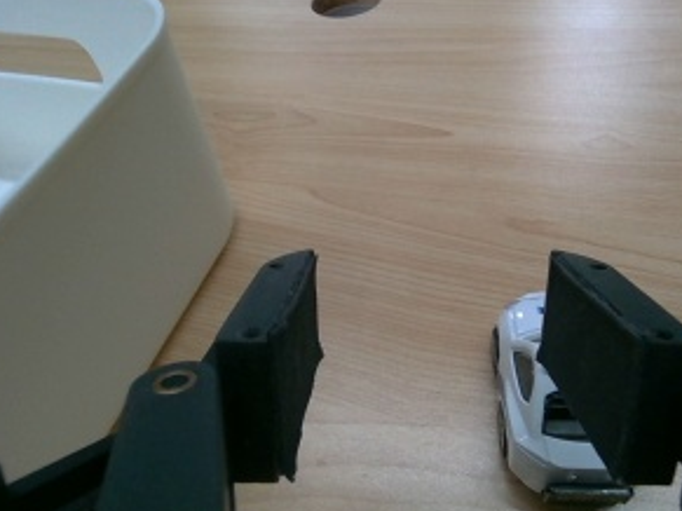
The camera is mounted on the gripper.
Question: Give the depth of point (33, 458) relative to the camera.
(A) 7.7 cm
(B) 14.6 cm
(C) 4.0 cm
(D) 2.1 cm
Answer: B

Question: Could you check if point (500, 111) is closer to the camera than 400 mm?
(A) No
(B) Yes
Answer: B

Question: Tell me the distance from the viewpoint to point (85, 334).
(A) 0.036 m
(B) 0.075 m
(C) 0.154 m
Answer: C

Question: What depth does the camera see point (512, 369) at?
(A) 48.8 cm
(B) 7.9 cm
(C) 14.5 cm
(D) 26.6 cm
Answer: C

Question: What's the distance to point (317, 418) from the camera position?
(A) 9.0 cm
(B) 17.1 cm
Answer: B

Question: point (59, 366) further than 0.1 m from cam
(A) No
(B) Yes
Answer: B

